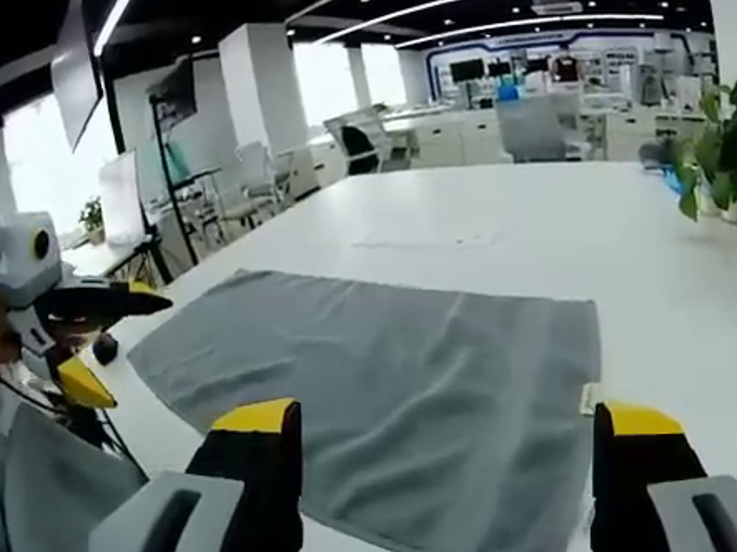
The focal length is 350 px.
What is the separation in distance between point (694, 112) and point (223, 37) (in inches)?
222.76

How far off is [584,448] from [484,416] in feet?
0.314

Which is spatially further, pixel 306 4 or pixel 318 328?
pixel 306 4

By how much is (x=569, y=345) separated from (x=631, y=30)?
7.013 meters

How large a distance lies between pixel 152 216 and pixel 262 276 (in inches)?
83.24

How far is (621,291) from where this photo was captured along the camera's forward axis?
36.4cm

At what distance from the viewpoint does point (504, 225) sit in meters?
0.629

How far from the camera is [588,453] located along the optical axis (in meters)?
0.215

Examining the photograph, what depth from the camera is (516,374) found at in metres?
0.317

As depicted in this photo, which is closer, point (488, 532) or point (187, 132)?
point (488, 532)

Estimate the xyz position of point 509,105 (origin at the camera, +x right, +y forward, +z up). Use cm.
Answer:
(97.3, 213.2, 122.3)

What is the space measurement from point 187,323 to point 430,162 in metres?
2.756

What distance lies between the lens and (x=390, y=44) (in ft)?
17.866

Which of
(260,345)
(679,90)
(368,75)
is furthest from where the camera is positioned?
(368,75)

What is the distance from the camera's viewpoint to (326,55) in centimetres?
526.2

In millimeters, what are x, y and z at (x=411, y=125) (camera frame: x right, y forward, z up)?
(361, 2968, 1372)

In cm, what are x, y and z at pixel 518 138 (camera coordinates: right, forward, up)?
(102.3, 214.4, 96.3)

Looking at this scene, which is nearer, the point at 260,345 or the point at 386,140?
the point at 260,345

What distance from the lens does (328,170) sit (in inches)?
156.28

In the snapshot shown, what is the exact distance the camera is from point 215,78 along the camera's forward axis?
14.208 ft

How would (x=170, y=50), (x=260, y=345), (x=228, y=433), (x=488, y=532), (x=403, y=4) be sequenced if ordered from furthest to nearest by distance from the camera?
1. (x=403, y=4)
2. (x=170, y=50)
3. (x=260, y=345)
4. (x=488, y=532)
5. (x=228, y=433)

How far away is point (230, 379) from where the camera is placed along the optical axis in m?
0.426

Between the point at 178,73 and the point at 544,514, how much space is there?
7.615 ft
